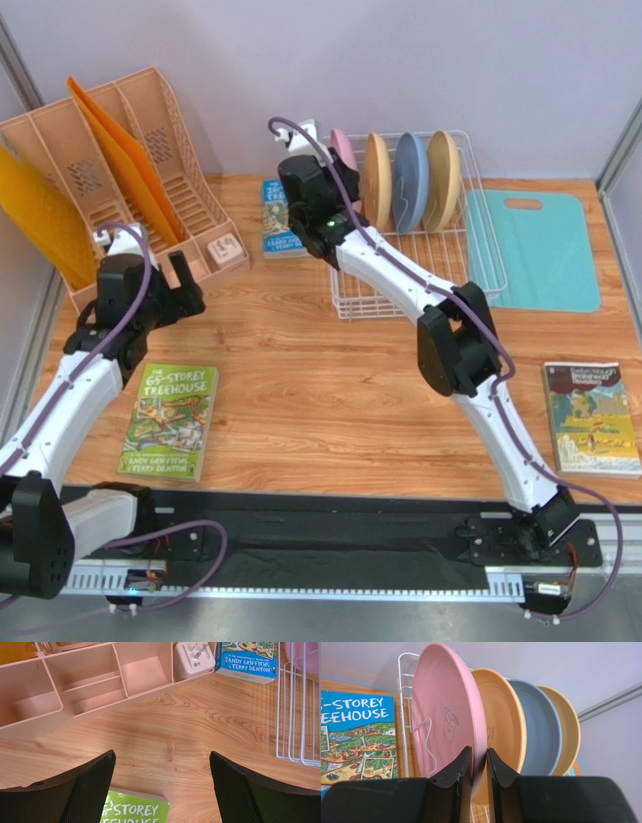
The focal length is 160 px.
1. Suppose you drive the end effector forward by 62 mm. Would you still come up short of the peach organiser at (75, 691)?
yep
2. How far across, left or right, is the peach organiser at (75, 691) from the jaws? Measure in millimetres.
left: 116 mm
